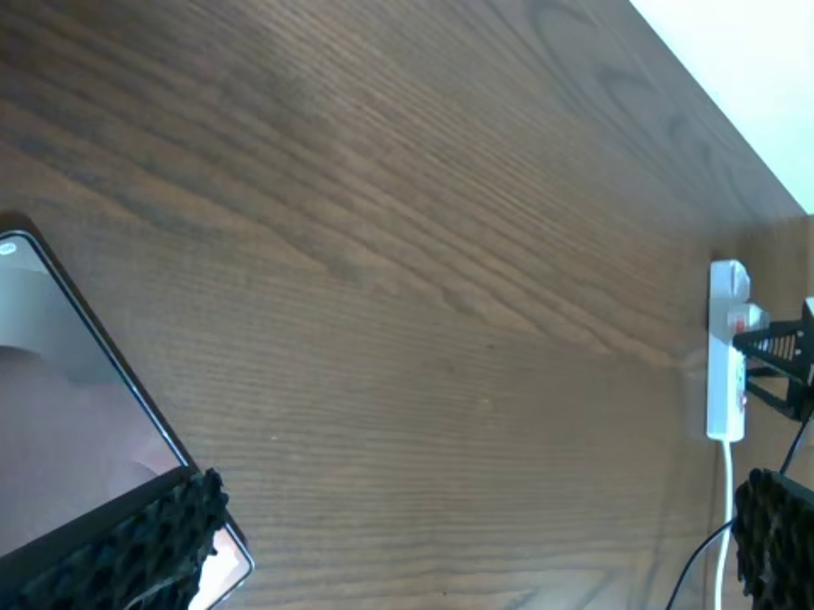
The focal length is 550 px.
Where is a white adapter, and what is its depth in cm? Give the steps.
Pixel: (736, 316)
Edge pixels: (735, 441), (739, 261)
Apparent size = sqrt((739 - 735)^2 + (441 - 261)^2) = 180 px
True size ≈ 20.2 cm
Depth = focal length * true size / apparent size = 550 * 20.2 / 180 = 61.7 cm
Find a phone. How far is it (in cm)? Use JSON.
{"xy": [55, 439], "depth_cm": 18.9}
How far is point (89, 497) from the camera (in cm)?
19.6
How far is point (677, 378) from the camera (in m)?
0.569
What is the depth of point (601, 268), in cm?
47.4
